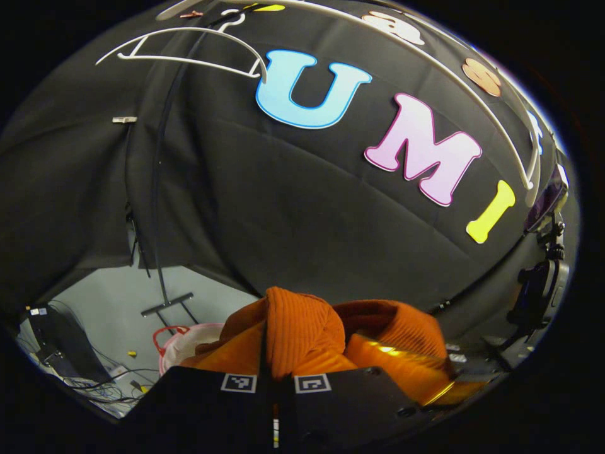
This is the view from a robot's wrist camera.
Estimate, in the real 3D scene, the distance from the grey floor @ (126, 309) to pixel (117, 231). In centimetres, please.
Approximately 44.3 centimetres.

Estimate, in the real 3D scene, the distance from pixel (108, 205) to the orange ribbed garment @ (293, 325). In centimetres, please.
Approximately 99.5 centimetres.

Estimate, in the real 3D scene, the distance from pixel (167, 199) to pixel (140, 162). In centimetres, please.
Approximately 22.5 centimetres.

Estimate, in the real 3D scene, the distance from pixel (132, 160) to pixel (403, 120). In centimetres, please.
Approximately 96.2 centimetres.

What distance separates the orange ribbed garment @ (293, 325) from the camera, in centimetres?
It's roughly 10.2 centimetres from the lens.

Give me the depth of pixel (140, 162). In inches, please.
Somewhere near 22.5 inches.

